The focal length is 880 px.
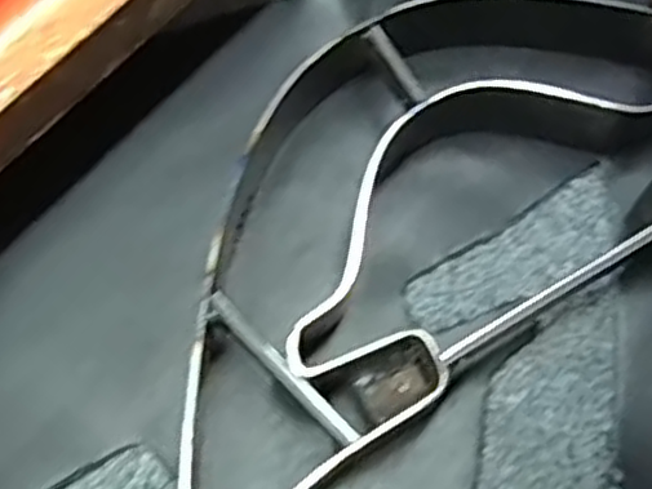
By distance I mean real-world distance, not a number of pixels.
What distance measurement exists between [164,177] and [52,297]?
5.5 cm

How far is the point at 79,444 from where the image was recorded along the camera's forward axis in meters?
0.273

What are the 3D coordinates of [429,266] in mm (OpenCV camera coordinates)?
(35, 7, 302)

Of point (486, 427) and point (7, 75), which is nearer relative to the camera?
point (7, 75)

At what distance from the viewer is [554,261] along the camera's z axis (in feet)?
1.002

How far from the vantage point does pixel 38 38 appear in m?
0.251

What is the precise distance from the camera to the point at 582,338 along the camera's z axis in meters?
0.296

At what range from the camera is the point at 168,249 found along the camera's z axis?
0.978ft

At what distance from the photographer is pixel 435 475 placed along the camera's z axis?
0.901ft

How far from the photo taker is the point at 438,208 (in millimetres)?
310

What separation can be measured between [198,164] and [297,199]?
3.7 centimetres

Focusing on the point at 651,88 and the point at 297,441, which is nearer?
the point at 297,441

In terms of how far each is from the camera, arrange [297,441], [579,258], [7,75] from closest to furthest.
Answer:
[7,75] < [297,441] < [579,258]

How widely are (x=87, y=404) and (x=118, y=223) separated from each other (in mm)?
61

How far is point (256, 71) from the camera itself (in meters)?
0.318

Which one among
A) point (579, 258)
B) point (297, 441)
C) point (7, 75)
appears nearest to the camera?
point (7, 75)

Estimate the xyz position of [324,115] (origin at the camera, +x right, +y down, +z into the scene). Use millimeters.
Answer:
(-1, -47, 319)

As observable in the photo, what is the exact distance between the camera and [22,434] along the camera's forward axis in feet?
0.883

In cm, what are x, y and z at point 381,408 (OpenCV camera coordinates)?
(1.7, 4.9, 26.6)

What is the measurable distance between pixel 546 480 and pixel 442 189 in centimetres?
10.4

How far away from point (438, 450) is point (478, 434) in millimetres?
15

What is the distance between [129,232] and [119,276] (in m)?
0.015
